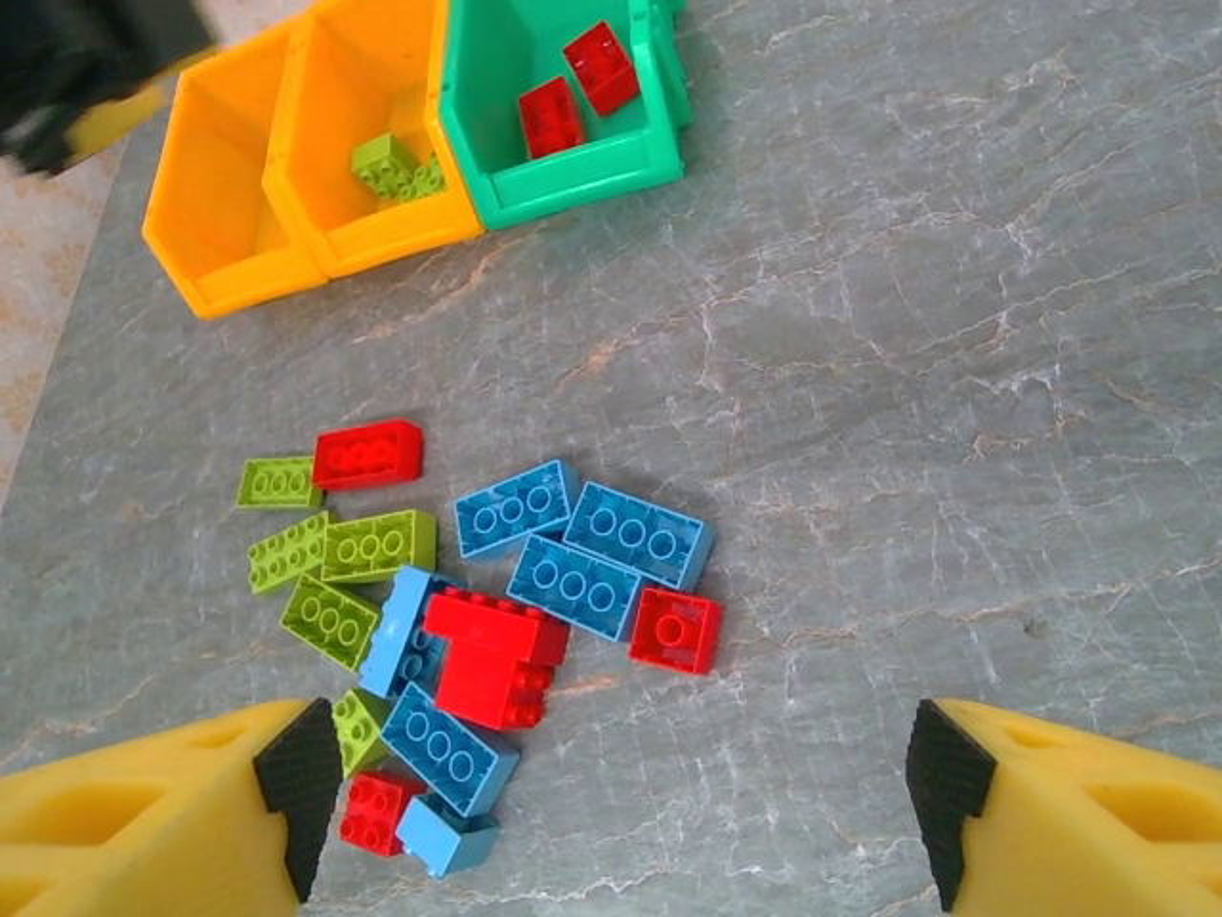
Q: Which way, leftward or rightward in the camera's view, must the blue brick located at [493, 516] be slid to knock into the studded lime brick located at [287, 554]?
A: Leftward
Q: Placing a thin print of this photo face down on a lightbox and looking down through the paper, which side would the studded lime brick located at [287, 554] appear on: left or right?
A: Right
